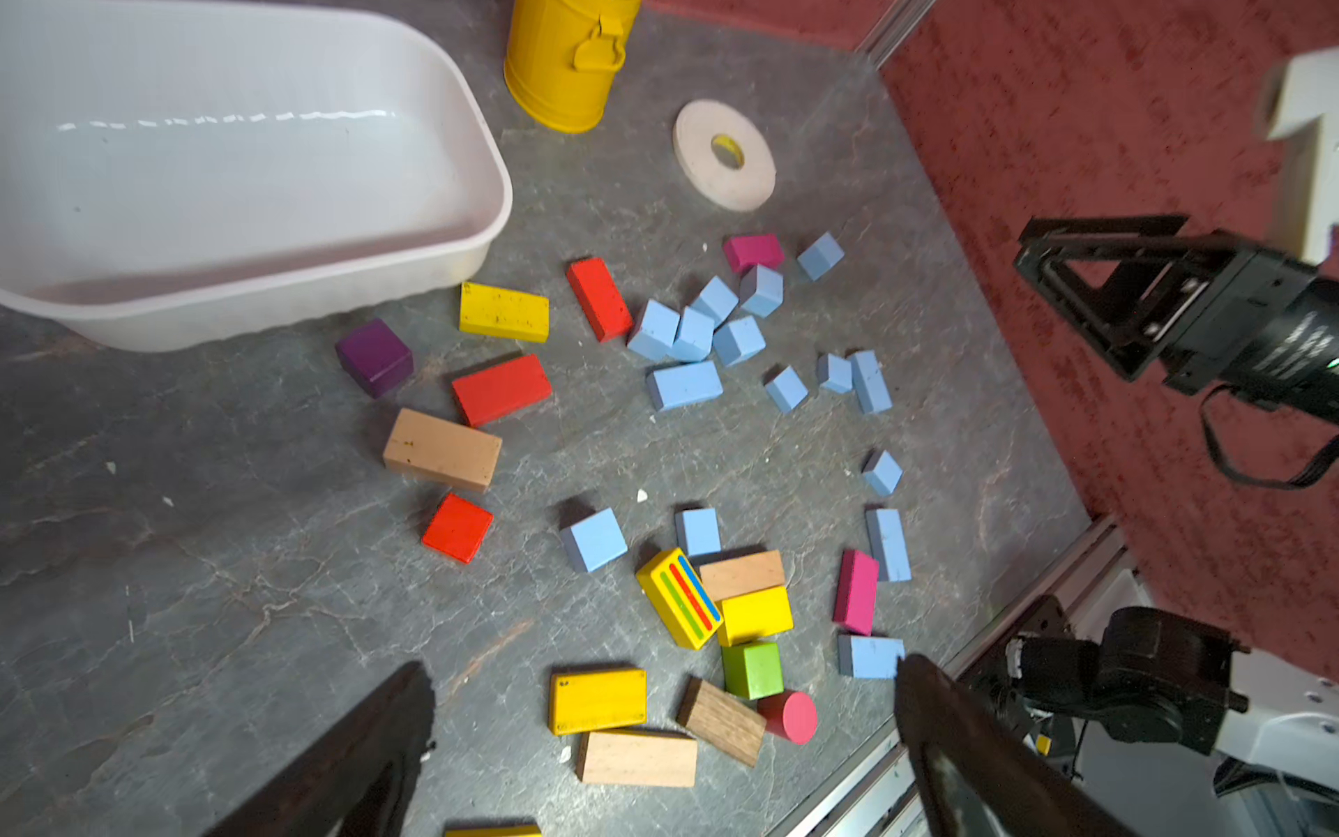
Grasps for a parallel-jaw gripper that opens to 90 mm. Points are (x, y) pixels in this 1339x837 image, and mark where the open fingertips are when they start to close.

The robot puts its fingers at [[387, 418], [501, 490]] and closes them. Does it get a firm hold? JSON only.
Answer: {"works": true}

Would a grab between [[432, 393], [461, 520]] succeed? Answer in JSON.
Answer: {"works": false, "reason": "blocked"}

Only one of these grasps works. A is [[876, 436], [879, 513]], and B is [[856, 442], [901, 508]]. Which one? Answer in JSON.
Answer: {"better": "B", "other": "blocked"}

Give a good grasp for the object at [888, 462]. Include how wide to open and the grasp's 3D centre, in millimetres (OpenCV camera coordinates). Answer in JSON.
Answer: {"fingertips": [[861, 497], [894, 451]], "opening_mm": 74, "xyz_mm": [212, 55, 466]}

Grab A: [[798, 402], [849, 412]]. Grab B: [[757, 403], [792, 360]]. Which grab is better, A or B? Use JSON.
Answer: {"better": "B", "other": "finger_hits_object"}

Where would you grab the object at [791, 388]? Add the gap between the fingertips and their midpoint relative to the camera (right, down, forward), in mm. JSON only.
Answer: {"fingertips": [[764, 418], [801, 368]], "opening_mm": 75, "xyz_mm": [113, -20, 443]}

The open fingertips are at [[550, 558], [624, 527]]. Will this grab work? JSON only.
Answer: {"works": true}

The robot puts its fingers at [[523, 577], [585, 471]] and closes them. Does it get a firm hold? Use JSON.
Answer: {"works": false, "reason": "slips"}

